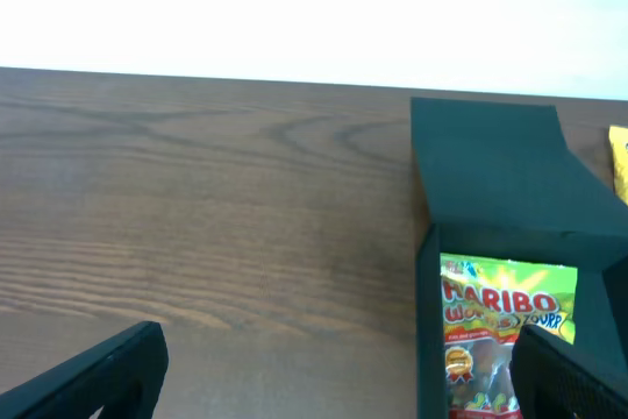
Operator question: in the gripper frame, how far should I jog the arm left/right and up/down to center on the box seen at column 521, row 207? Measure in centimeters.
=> right by 17 centimeters, down by 8 centimeters
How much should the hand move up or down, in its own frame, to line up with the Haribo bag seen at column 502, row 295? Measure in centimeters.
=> down by 16 centimeters
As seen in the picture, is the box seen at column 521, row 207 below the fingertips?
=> no
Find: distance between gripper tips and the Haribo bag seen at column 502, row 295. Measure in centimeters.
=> 31 centimeters
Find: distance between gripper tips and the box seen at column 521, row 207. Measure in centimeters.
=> 31 centimeters
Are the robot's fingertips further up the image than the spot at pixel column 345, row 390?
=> yes
